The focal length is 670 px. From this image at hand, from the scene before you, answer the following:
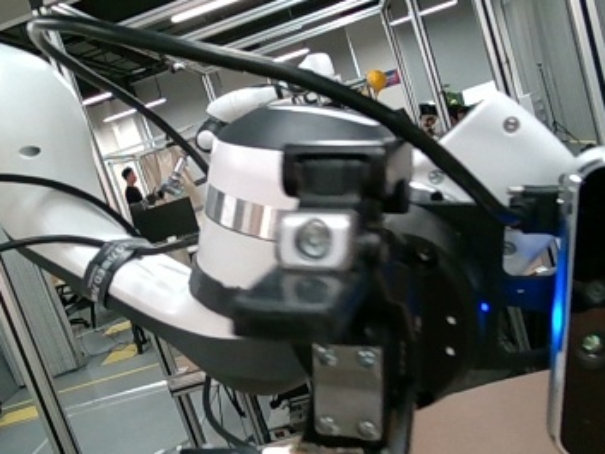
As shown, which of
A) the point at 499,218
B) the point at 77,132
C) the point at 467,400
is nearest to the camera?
the point at 499,218

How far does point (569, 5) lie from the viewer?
44.69 inches

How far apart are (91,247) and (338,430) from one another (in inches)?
9.50

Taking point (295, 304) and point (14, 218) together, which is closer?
point (295, 304)

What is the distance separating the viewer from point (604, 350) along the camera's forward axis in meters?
0.19

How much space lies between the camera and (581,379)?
19.6 centimetres

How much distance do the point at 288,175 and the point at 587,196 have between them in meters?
0.09

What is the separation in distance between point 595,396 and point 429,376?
0.174 ft

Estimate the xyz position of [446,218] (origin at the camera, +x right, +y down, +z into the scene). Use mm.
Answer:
(49, -3, 230)

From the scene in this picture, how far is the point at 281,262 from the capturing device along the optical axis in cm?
16.5

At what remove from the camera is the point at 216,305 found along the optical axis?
280mm

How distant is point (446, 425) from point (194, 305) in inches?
37.82

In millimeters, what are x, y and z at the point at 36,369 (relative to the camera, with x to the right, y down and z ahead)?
(-552, 296, 1338)

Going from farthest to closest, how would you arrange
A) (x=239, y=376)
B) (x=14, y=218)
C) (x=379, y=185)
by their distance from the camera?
1. (x=14, y=218)
2. (x=239, y=376)
3. (x=379, y=185)

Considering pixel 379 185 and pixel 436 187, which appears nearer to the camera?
pixel 379 185

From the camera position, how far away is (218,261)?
0.870 feet

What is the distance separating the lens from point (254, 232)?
24.8 cm

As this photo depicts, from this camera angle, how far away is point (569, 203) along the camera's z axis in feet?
0.65

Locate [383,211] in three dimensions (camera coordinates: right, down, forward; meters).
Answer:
(0.022, -0.004, 0.189)

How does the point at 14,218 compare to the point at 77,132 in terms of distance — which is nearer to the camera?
the point at 14,218

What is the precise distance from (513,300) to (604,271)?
3.6 centimetres

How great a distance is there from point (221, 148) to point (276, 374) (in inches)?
3.98

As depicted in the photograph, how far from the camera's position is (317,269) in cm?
16.2
